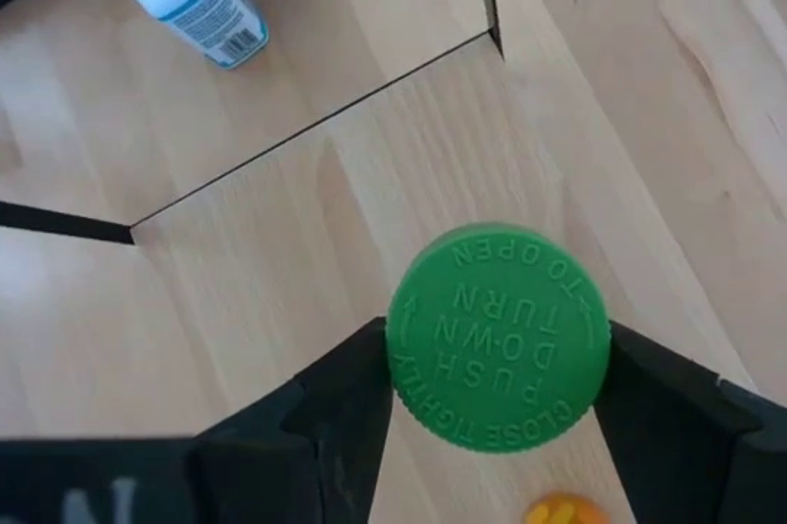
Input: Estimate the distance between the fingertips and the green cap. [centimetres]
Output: 1.7 cm.
